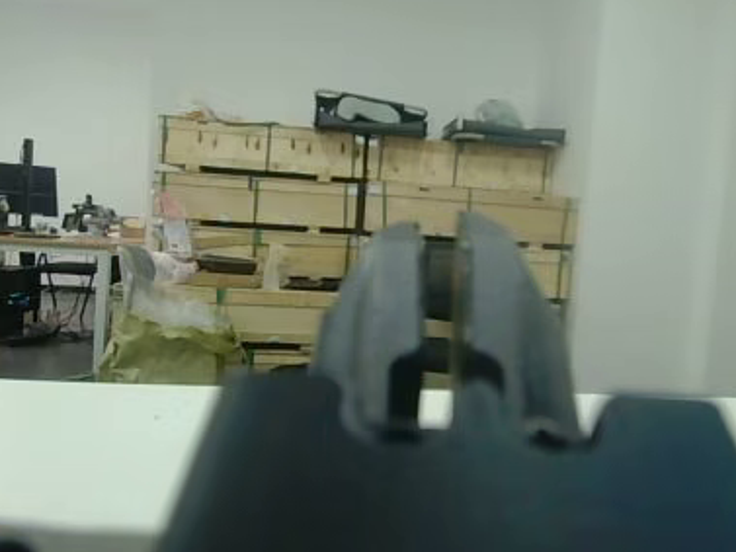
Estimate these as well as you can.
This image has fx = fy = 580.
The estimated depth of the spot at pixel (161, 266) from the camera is 251 centimeters.
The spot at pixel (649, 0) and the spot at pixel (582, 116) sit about 61 centimeters from each other.
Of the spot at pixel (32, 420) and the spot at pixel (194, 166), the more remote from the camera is the spot at pixel (194, 166).
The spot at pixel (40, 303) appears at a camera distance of 406 centimeters.
